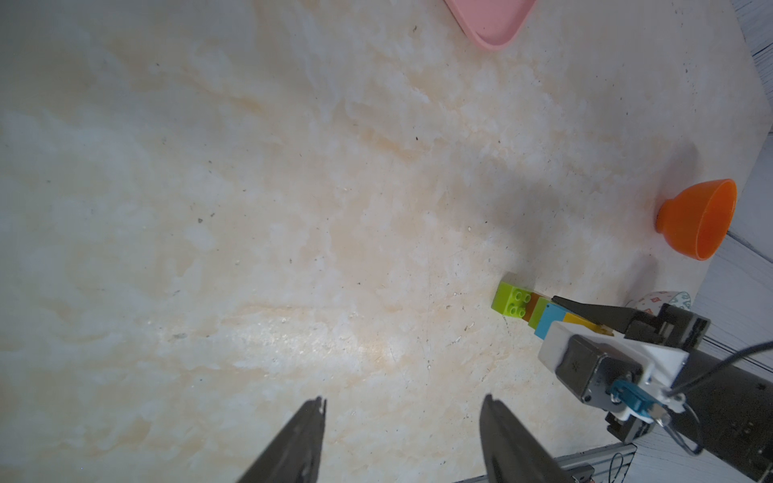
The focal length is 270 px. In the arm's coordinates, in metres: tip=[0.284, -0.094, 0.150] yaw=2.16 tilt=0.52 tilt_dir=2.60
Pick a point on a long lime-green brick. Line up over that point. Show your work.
Long lime-green brick: pixel (512, 299)
Spot straight below the gripper: (315, 280)
Error right in the image ~ 0.202 m
Error up in the image ~ -0.047 m
Image right, in the arm's axes = (cos(yaw), sin(yaw)) = (cos(2.16), sin(2.16)) = (-0.556, 0.831)
Image up, in the arm's axes = (-sin(yaw), cos(yaw)) = (-0.831, -0.556)
Move = error right * image right + error up * image up = 0.202 * (-0.556, 0.831) + (-0.047) * (-0.831, -0.556) = (-0.073, 0.194) m
Goal = tip + move = (0.284, -0.094) + (-0.073, 0.194) = (0.211, 0.100) m
Distance to move = sqrt((-0.073)**2 + 0.194**2) = 0.207 m
Lined up already (within 0.02 m)? 0.207 >= 0.02, so no
